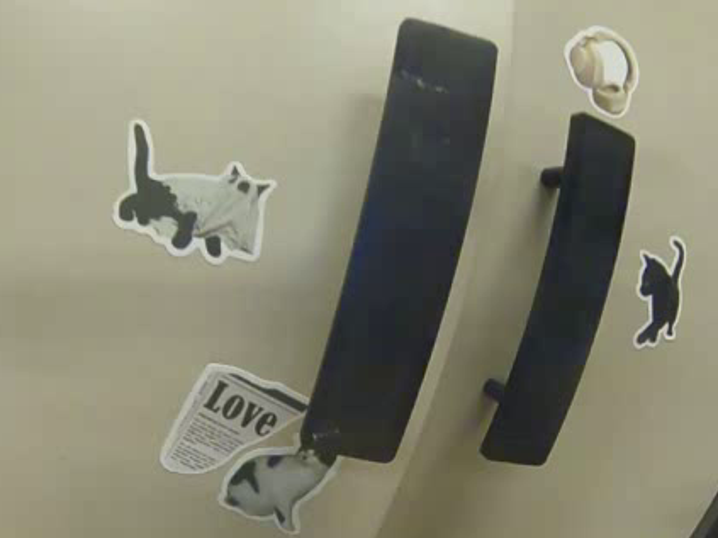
Work out how far the spot at pixel (275, 11) is from the camera's viewpoint.
Answer: 6 inches
How far away does the spot at pixel (196, 119) sit from the point where this was shot?
Answer: 6 inches
what is distance of the spot at pixel (248, 229) to the camera
Answer: 7 inches
